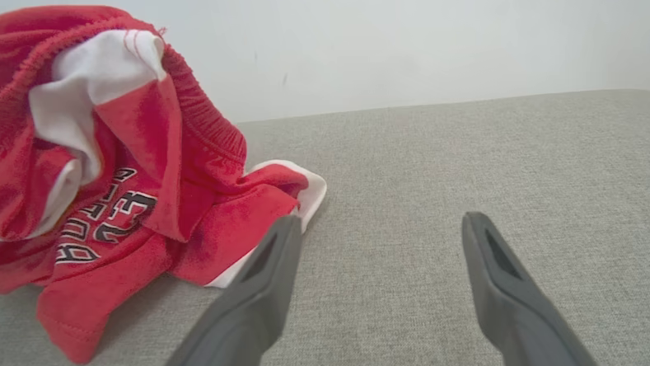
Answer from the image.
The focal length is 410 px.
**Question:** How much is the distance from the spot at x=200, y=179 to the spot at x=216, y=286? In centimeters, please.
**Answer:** 5.8 cm.

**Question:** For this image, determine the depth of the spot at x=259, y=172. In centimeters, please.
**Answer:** 24.0 cm.

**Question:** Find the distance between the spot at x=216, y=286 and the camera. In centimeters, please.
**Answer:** 22.8 cm.

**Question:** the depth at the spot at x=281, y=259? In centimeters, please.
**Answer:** 9.7 cm.

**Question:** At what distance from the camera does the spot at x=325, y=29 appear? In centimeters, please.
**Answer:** 58.6 cm.

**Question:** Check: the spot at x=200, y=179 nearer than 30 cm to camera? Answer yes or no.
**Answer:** Yes.

